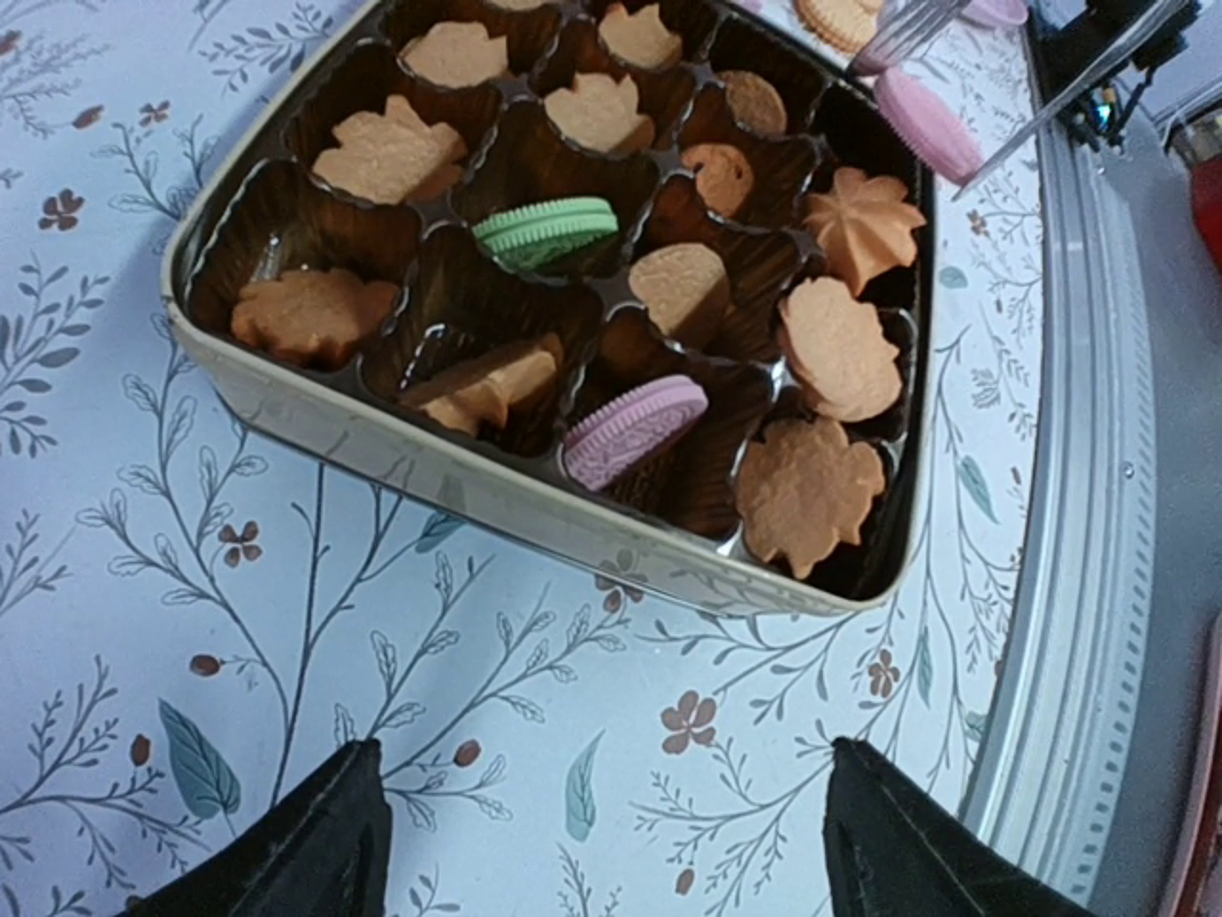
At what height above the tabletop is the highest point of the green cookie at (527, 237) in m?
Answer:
About 0.051 metres.
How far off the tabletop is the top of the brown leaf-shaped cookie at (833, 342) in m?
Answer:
About 0.053 metres.
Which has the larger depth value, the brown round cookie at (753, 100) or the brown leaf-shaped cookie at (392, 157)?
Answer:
The brown round cookie.
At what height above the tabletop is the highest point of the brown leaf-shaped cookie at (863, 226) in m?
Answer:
About 0.062 metres.
